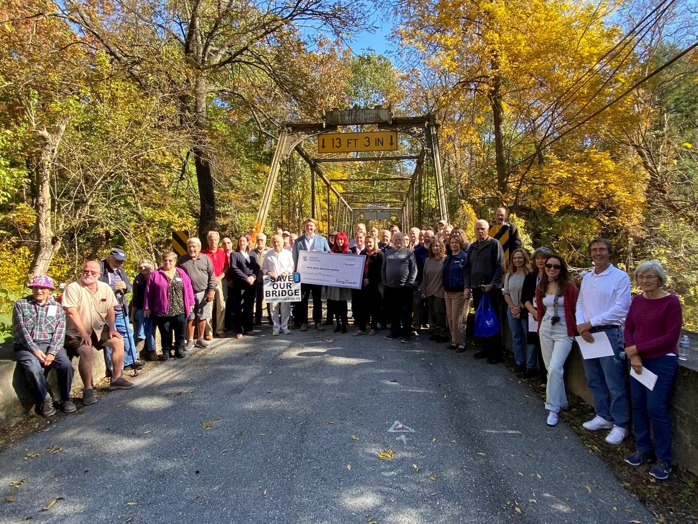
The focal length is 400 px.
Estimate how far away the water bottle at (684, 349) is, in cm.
309.0
